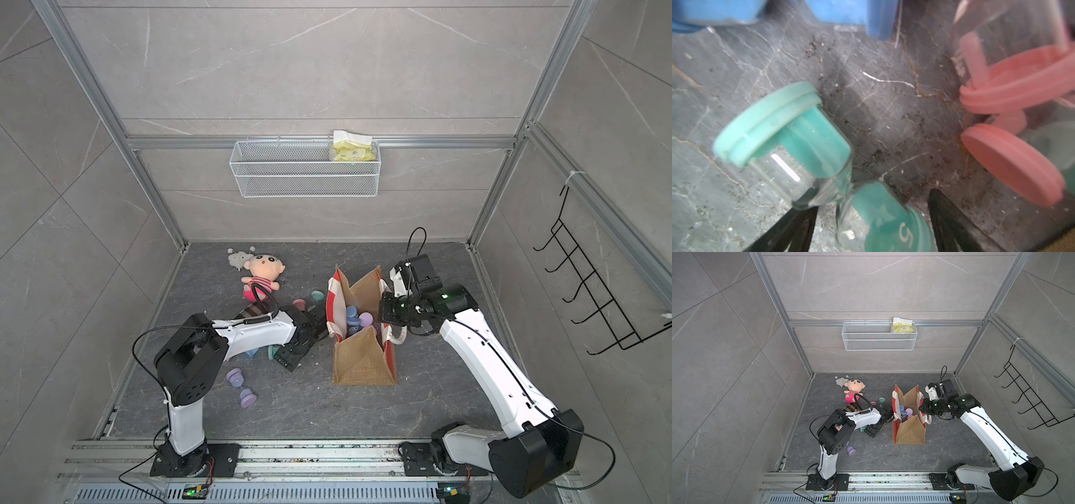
From this vantage point, how far off is point column 1030, row 16 in cm? Digits only.
8.5

What is the distance between point column 829, row 69 and the pink hourglass at column 1012, row 91, measured point to point in cm? Digits only.
8.9

Can you tell how far the pink hourglass at column 1012, row 91 is from the camera in cm? Digits only.
5.9

How much distance separates the camera from point column 808, row 214 in cm? Digits only.
8.1

Given point column 841, row 32 and point column 982, row 180, return the one closer to the camera.
point column 841, row 32

How distant is point column 909, row 175 from point column 1030, row 16 in cm? Digits only.
11.8

how far away is point column 982, row 180 from point column 808, row 214
Report lengths in cm. Digits only.
11.9

